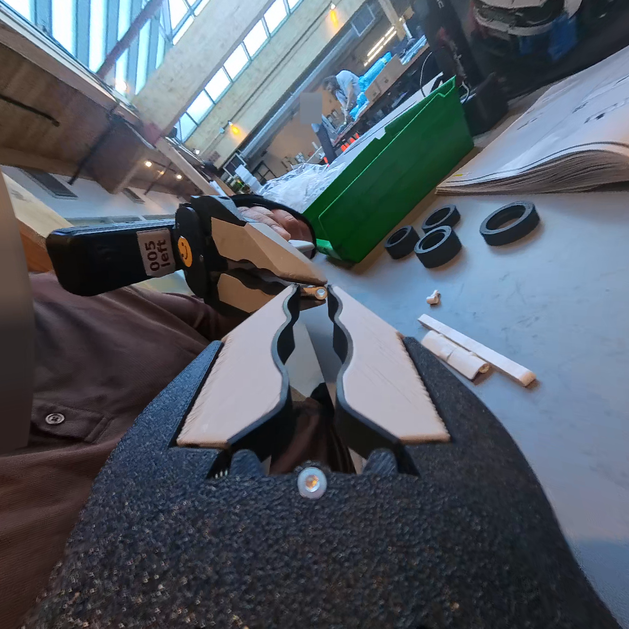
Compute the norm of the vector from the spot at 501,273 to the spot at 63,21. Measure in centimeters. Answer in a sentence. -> The direct distance between the spot at 501,273 and the spot at 63,21 works out to 588 centimeters.
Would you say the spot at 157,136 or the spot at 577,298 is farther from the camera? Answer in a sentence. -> Measured from the camera, the farther of the spot at 157,136 and the spot at 577,298 is the spot at 157,136.
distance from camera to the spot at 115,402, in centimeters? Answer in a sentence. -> Looking through the camera, the spot at 115,402 is about 25 centimeters away.
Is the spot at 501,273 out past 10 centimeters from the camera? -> yes
